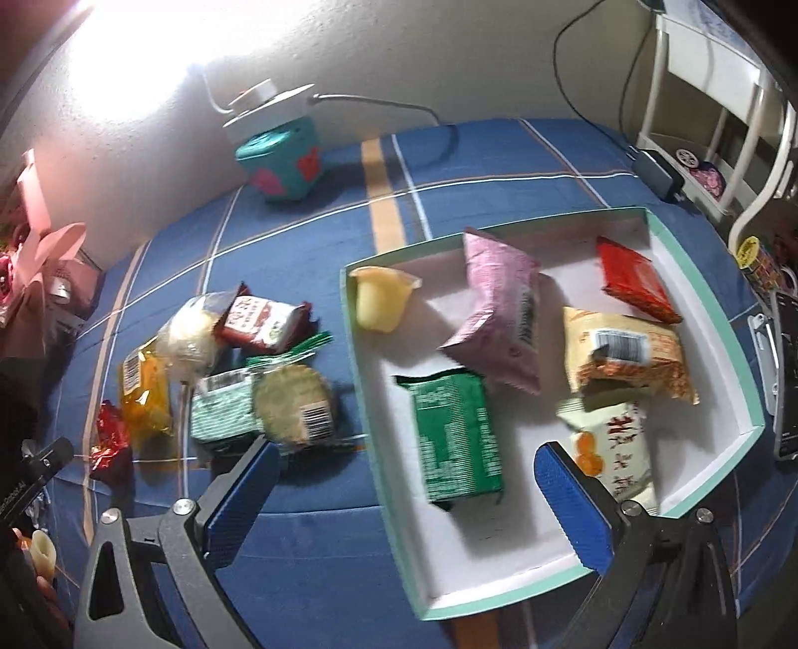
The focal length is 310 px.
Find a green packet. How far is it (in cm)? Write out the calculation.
Pixel: (457, 435)
Edges: (417, 441), (491, 423)
Apparent size = √((491 - 417)² + (441 - 423)²) = 76 px
Actual size ≈ 4.0 cm
Depth = focal length × actual size / apparent size = 310 × 4.0 / 76 = 16.3 cm
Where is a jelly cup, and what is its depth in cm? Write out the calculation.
Pixel: (379, 297)
Edges: (375, 331), (387, 267)
Apparent size = √((387 - 375)² + (331 - 267)²) = 65 px
Actual size ≈ 4.2 cm
Depth = focal length × actual size / apparent size = 310 × 4.2 / 65 = 20.0 cm
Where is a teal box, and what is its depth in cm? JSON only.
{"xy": [282, 160], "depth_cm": 25.9}
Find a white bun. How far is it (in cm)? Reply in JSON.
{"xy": [192, 337], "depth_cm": 19.1}
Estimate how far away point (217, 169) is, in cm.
32.9
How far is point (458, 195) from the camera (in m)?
0.269
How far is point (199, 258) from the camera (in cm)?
30.2
